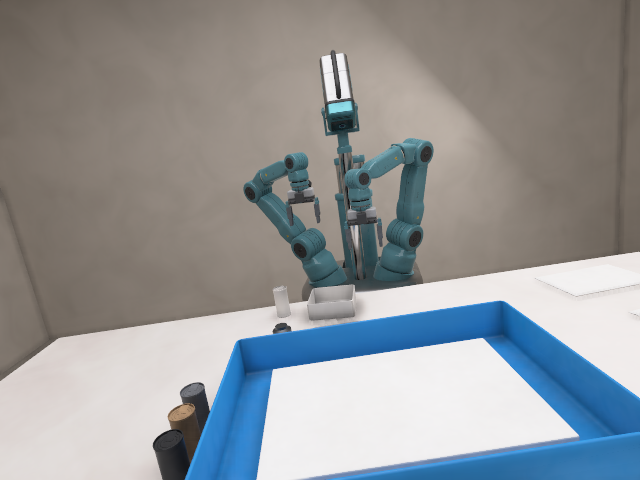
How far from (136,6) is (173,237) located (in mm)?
1657

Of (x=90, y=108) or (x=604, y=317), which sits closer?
(x=604, y=317)

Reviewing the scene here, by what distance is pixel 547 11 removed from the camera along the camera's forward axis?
279.0 centimetres

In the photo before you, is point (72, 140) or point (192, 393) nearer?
point (192, 393)

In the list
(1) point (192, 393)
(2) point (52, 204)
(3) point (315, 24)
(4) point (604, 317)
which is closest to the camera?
(1) point (192, 393)

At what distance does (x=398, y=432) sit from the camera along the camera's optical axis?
55.2 centimetres

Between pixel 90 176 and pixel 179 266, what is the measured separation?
37.14 inches

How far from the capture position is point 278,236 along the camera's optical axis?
120.59 inches

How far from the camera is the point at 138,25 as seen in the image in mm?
2701

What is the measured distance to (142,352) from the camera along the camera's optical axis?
1026mm

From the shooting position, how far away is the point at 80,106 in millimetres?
2799

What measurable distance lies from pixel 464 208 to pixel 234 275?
1.94 metres

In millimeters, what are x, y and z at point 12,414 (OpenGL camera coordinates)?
(-660, -374, -820)

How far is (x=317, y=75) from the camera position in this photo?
2819 mm

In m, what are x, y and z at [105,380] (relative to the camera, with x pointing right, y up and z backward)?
(-0.509, -0.333, -0.907)

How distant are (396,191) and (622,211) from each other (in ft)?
6.09

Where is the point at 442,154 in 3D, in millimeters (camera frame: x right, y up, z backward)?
(954, 666, -2978)

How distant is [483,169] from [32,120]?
3.42 meters

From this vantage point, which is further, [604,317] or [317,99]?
[317,99]

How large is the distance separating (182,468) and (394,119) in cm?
277.8

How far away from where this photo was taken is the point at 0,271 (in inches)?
109.69

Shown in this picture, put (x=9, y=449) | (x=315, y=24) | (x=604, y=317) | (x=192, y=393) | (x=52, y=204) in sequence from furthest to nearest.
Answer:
(x=52, y=204)
(x=315, y=24)
(x=604, y=317)
(x=9, y=449)
(x=192, y=393)

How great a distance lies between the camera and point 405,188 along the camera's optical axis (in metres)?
1.42
